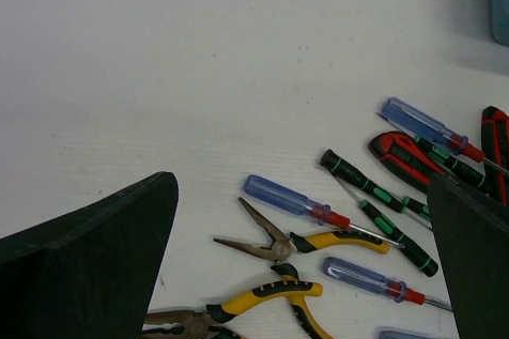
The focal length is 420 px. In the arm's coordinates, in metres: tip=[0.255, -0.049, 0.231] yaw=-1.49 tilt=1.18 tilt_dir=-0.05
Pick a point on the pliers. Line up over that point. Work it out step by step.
Pliers: at (191, 324)
Going straight down, the gripper lands at: (231, 223)
Offset right in the picture ≈ -0.027 m
Offset up in the picture ≈ -0.079 m
Picture right, in the arm's axes = (cos(yaw), sin(yaw)) = (cos(-1.49), sin(-1.49)) = (0.081, -0.997)
Picture up, in the arm's axes = (-sin(yaw), cos(yaw)) = (0.997, 0.081)
Move = offset right × picture right + offset up × picture up = -0.027 × (0.081, -0.997) + (-0.079) × (0.997, 0.081) = (-0.081, 0.021) m
Target = tip + move = (0.255, -0.049) + (-0.081, 0.021) = (0.174, -0.028) m
Distance to move = √((-0.081)² + 0.021²) = 0.084 m
Lined up to begin with (within 0.02 m)? 0.084 ≥ 0.02, so no
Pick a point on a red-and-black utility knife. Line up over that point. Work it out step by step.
Red-and-black utility knife: at (498, 129)
Going straight down, the gripper lands at: (231, 223)
Offset right in the picture ≈ 0.282 m
Offset up in the picture ≈ 0.106 m
Picture right, in the arm's axes = (cos(yaw), sin(yaw)) = (cos(-1.49), sin(-1.49)) = (0.081, -0.997)
Picture up, in the arm's axes = (-sin(yaw), cos(yaw)) = (0.997, 0.081)
Move = offset right × picture right + offset up × picture up = 0.282 × (0.081, -0.997) + 0.106 × (0.997, 0.081) = (0.129, -0.273) m
Target = tip + move = (0.255, -0.049) + (0.129, -0.273) = (0.384, -0.322) m
Distance to move = √(0.129² + (-0.273)²) = 0.302 m
Lined up to begin with (within 0.02 m)? 0.302 ≥ 0.02, so no
